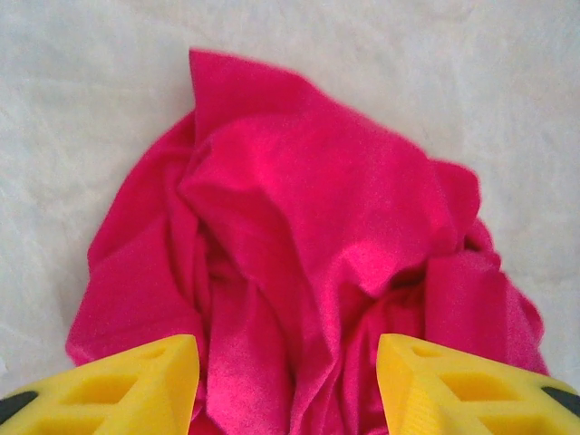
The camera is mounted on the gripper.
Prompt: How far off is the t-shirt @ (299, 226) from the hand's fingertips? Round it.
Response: 9 cm

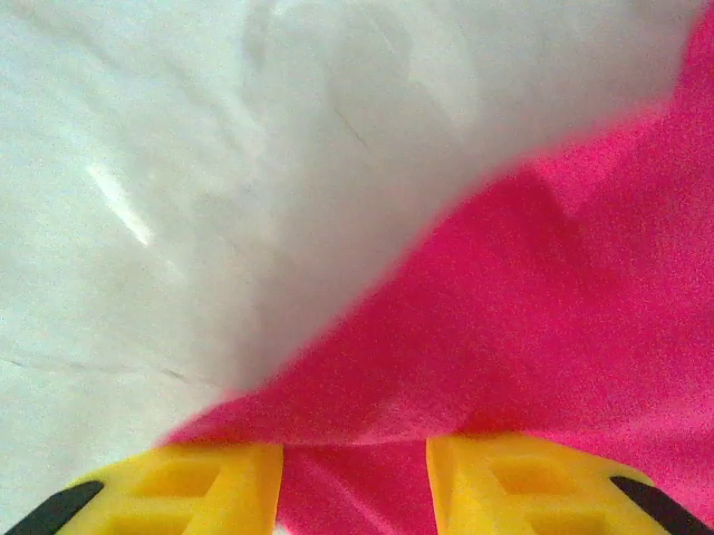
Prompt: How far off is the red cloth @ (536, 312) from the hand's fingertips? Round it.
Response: 5 cm

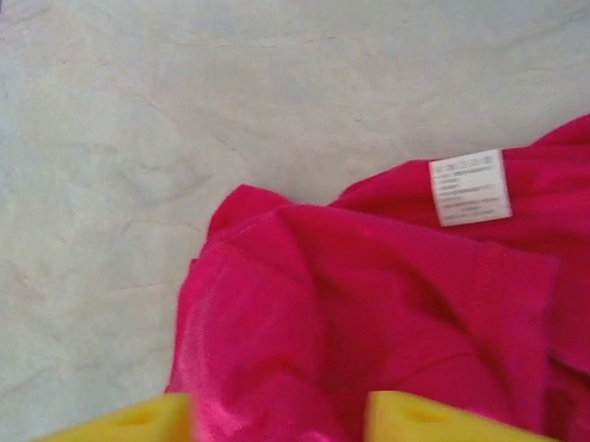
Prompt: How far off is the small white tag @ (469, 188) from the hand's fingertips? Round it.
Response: 16 cm

